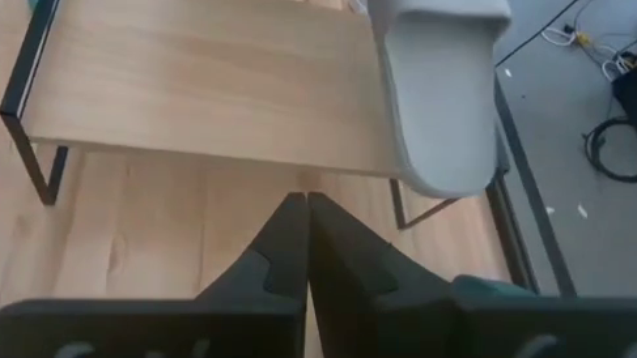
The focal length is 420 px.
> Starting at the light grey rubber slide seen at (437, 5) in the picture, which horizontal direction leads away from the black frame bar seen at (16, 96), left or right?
Right
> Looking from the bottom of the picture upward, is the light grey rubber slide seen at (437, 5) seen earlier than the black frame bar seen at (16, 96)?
No
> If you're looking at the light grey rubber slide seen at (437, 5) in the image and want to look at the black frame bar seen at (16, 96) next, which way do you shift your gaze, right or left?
Left
